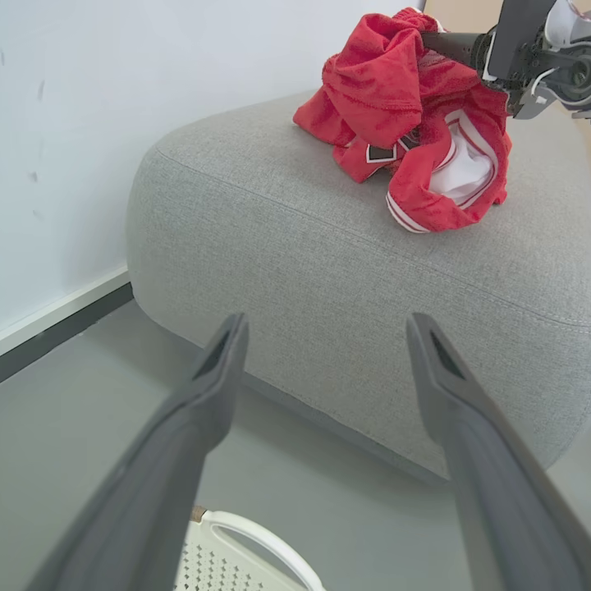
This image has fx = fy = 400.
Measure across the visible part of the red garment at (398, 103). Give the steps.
Actual size: about 19.5 cm
Edges: (343, 49), (500, 202)
Apparent size = sqrt((500 - 343)^2 + (202 - 49)^2) = 219 px
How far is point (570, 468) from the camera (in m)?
0.59
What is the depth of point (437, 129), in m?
0.34
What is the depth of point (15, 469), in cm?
43.5
